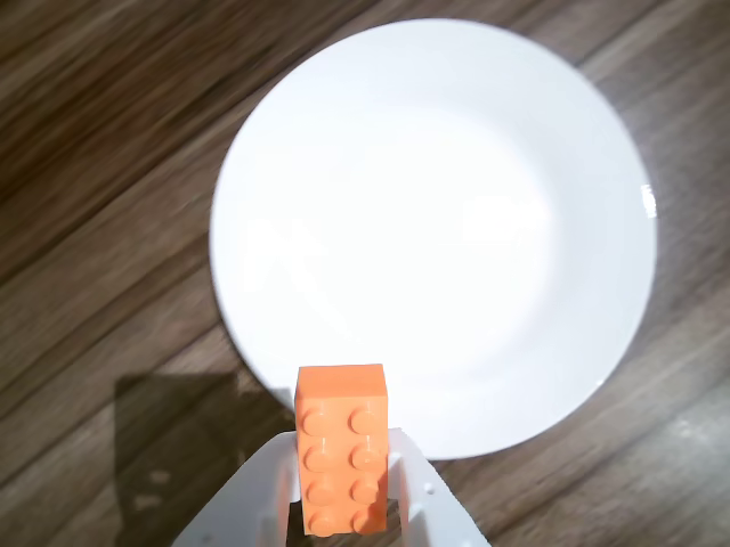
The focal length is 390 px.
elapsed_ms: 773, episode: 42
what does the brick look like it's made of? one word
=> Plastic
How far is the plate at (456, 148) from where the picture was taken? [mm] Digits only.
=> 182
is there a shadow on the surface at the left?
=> Yes, there is.
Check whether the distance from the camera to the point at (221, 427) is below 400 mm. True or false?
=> True.
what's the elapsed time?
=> 773 ms
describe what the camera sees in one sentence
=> A gripper holds an orange studded toy brick near the edge of a white round plate on a brown wood-look surface.
